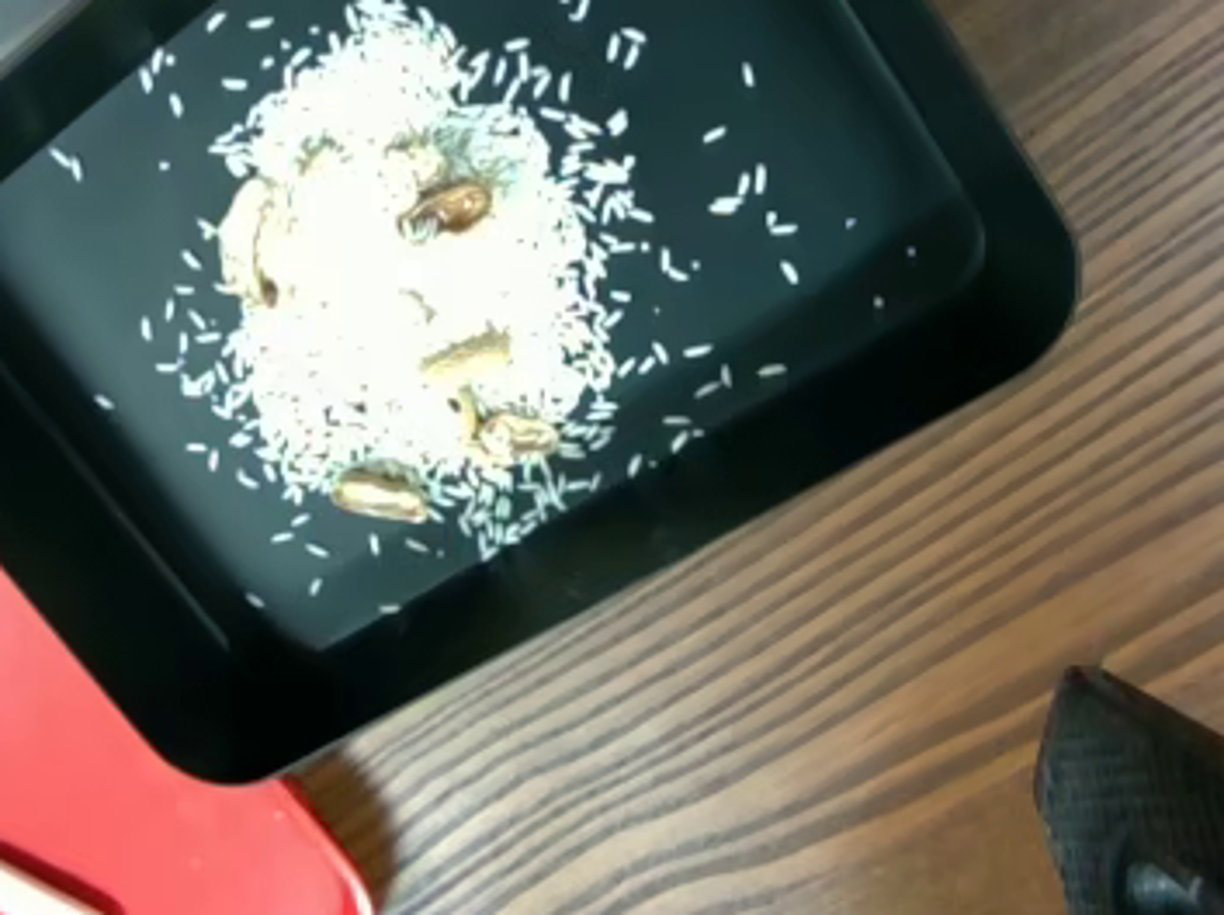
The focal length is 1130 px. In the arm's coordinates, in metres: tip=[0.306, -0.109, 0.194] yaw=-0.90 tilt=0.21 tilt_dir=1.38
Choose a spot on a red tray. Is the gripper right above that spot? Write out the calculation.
Red tray: pixel (199, 857)
Spot straight below the gripper: (611, 231)
Offset right in the image ~ -0.130 m
Offset up in the image ~ -0.216 m
Image right, in the arm's axes = (cos(yaw), sin(yaw)) = (cos(-0.90), sin(-0.90)) = (0.622, -0.783)
Image up, in the arm's axes = (-sin(yaw), cos(yaw)) = (0.783, 0.622)
Move = offset right * image right + offset up * image up = -0.130 * (0.622, -0.783) + (-0.216) * (0.783, 0.622) = (-0.250, -0.033) m
New position = tip + move = (0.306, -0.109) + (-0.250, -0.033) = (0.056, -0.142) m
Distance to move = sqrt((-0.250)**2 + (-0.033)**2) = 0.252 m
Lined up (within 0.02 m)? 0.252 >= 0.02, so no
